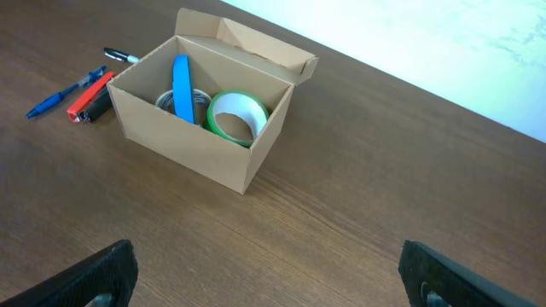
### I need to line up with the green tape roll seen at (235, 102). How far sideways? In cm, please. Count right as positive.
-5.4

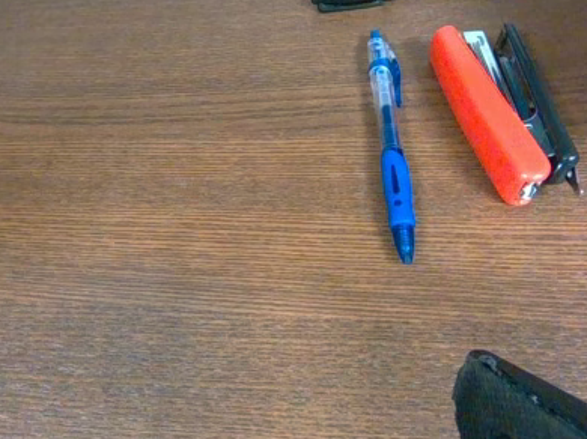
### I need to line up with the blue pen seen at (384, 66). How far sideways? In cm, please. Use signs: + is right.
+8.6

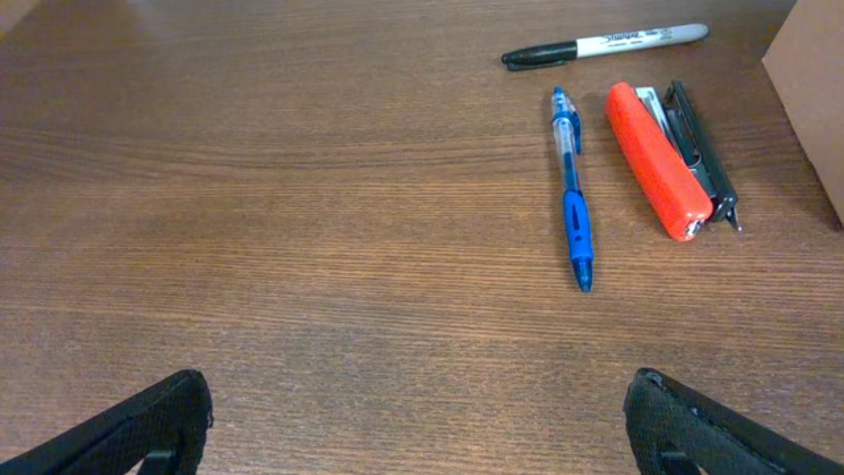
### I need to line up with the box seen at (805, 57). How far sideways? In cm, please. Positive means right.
+20.9

